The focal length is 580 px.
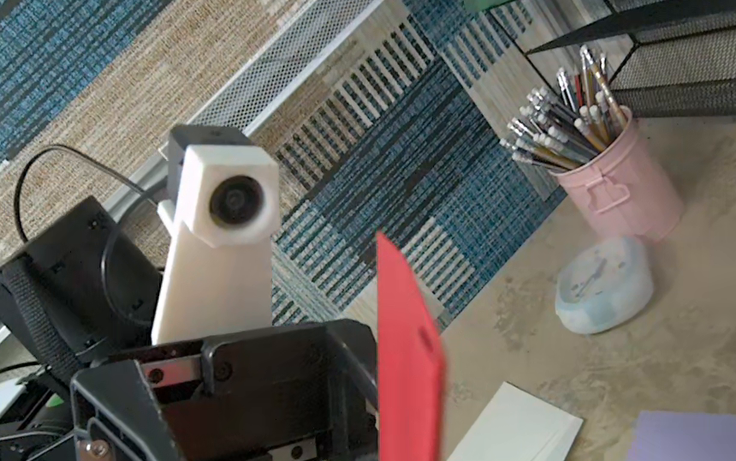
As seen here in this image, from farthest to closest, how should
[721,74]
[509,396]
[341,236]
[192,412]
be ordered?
[341,236] → [721,74] → [509,396] → [192,412]

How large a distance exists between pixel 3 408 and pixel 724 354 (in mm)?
498

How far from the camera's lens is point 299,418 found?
24.0 cm

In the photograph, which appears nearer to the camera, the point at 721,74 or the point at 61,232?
the point at 61,232

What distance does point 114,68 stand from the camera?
0.692 meters

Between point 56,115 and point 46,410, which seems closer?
point 46,410

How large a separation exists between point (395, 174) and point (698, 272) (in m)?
0.399

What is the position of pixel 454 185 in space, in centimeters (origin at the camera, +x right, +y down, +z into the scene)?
(12.5, -5.6, 81.6)

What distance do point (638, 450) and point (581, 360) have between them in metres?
0.125

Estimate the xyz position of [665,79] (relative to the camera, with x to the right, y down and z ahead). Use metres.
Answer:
(0.379, -0.176, 0.731)

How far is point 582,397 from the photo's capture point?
20.13 inches

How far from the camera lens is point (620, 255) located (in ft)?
1.818

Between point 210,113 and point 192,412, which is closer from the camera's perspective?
point 192,412

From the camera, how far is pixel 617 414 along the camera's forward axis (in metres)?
0.467

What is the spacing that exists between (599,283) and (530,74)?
0.372 m

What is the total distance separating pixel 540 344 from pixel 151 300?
440 mm

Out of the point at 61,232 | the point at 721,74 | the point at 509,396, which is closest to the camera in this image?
the point at 61,232

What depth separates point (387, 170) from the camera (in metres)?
0.790

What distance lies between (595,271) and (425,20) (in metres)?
0.390

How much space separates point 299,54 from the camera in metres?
0.707

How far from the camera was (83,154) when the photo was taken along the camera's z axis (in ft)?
2.269

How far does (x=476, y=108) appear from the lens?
2.657 feet

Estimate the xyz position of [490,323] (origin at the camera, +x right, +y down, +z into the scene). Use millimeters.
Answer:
(154, 109, 702)
